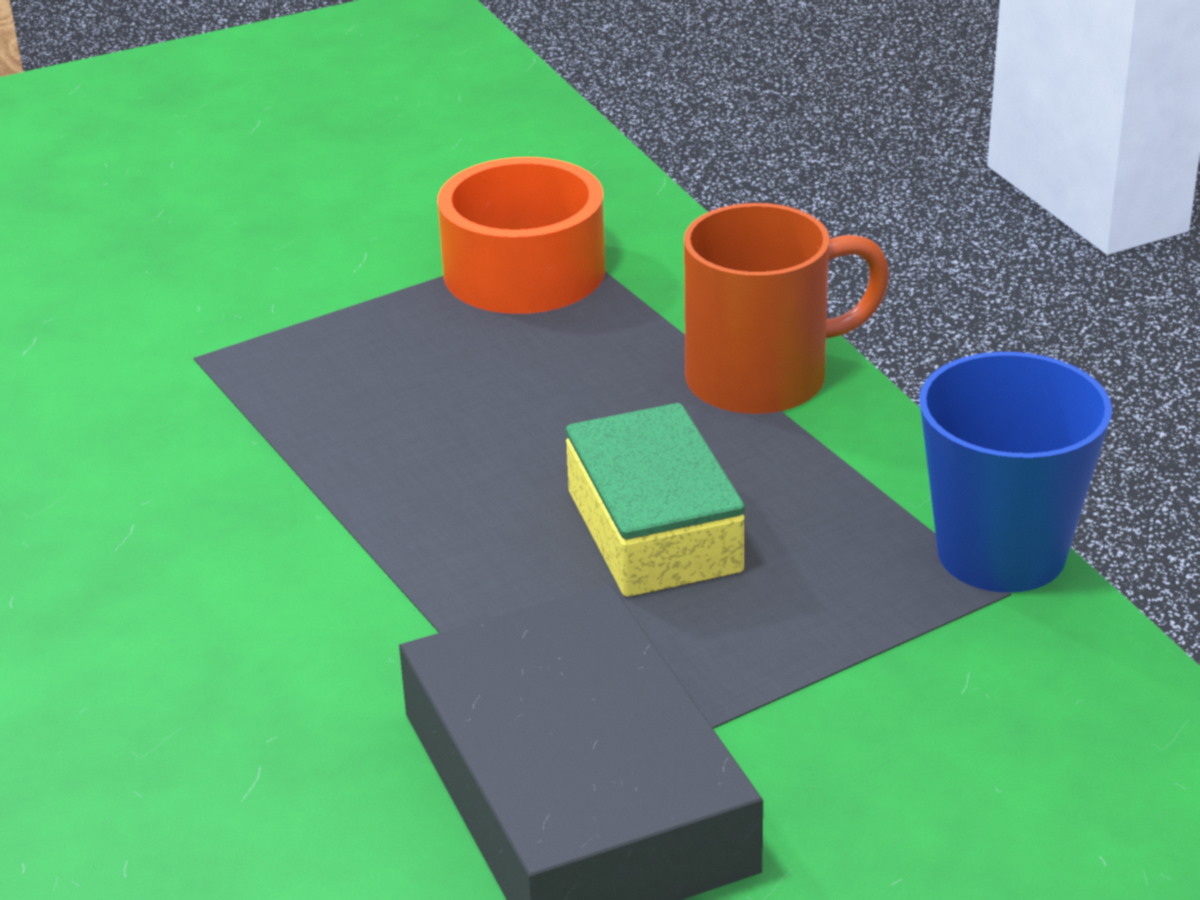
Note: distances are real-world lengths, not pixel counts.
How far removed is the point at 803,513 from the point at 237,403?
304 millimetres

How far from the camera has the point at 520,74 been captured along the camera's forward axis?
4.910ft

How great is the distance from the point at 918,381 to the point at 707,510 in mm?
1404

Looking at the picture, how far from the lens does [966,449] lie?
3.240 feet

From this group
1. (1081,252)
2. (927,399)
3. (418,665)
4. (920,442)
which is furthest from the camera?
(1081,252)

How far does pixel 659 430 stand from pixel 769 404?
0.317 ft

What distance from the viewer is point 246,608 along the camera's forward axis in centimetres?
104.6

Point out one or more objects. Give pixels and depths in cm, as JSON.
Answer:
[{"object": "box", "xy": [580, 756], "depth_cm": 89.6}, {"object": "sponge", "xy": [655, 499], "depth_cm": 103.7}]

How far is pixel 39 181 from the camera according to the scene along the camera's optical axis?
4.571 ft

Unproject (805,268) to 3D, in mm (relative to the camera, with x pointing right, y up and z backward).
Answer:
(101, 89, -1122)

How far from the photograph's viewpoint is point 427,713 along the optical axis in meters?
0.938

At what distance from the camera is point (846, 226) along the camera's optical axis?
2.675m

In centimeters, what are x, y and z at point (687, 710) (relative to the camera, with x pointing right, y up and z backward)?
(3.5, -10.4, -91.7)

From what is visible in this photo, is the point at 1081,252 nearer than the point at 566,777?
No

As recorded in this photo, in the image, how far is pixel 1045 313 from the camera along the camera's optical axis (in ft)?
8.216

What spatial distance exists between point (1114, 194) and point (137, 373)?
1590 mm

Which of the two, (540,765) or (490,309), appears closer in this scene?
(540,765)

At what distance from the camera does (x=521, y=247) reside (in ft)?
4.018
